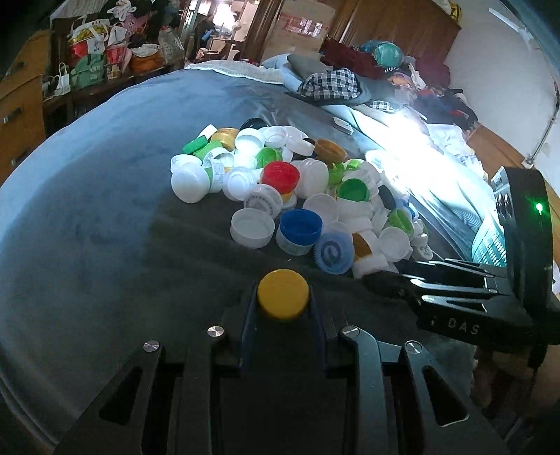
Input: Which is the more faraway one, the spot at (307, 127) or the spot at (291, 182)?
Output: spot at (307, 127)
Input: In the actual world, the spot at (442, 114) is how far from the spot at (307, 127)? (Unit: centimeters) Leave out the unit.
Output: 149.2
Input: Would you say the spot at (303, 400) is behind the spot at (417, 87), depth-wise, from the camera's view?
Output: no
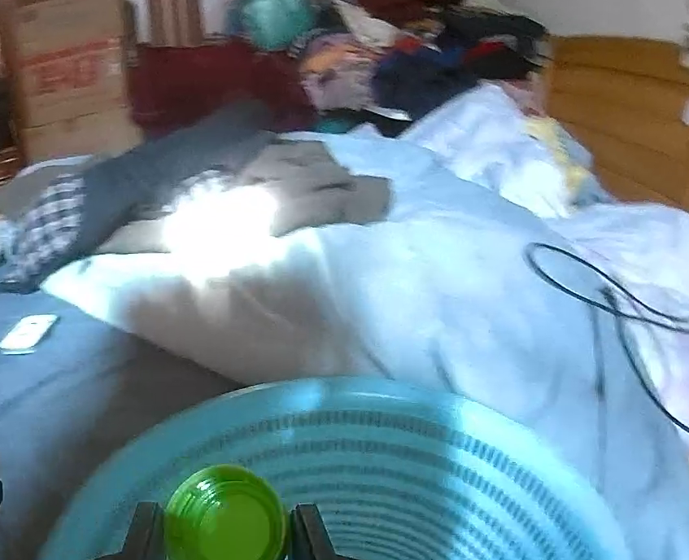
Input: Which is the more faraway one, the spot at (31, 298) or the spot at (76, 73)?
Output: spot at (76, 73)
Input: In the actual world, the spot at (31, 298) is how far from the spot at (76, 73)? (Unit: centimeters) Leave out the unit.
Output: 113.8
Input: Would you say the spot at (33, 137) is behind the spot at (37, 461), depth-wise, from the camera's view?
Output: yes
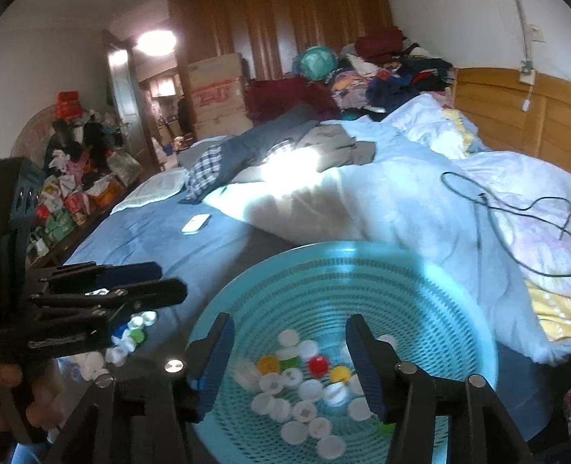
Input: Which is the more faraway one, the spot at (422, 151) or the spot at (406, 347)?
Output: spot at (422, 151)
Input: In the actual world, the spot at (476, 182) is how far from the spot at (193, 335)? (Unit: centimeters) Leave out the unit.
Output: 67.9
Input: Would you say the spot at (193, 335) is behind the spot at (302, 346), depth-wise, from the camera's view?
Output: no
